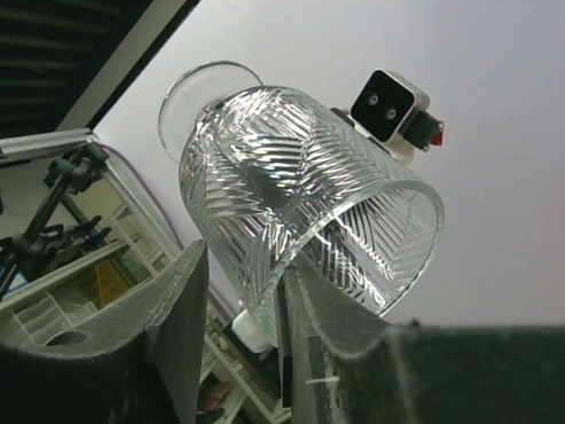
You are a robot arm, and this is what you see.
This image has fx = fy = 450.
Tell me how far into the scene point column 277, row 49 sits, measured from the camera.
0.77 metres.
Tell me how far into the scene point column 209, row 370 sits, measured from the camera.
2.75 metres.
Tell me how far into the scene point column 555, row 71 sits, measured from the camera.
0.66 metres.
